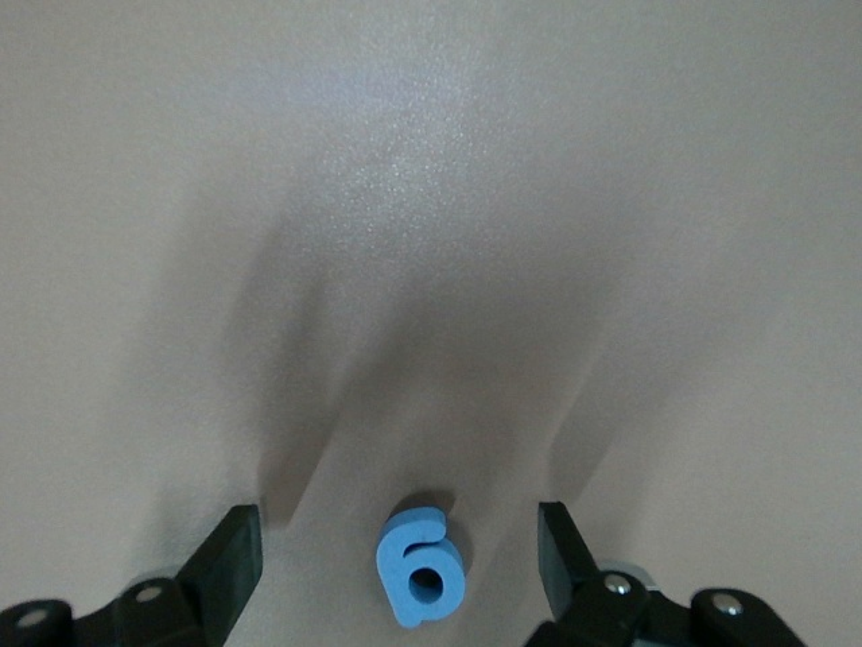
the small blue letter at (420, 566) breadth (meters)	0.023
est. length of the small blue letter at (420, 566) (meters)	0.033
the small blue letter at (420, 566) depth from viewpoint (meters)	0.149
